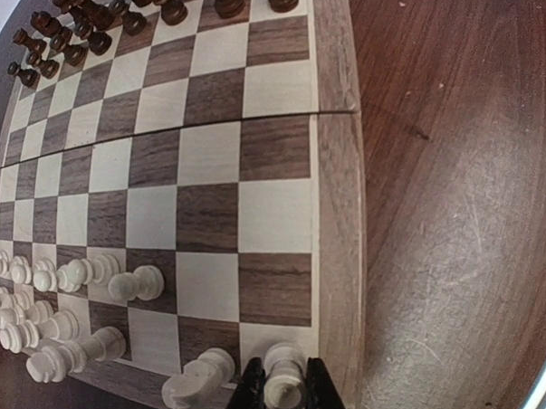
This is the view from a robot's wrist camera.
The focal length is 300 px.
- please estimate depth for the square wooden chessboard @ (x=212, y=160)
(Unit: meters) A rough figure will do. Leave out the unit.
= 0.13
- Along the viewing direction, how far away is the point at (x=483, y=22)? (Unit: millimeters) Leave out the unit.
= 134
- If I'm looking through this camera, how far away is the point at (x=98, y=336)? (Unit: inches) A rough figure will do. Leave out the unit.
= 5
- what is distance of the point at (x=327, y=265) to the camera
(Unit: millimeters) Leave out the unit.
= 116
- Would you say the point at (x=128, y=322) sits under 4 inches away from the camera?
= No
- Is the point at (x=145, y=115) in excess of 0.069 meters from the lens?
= Yes
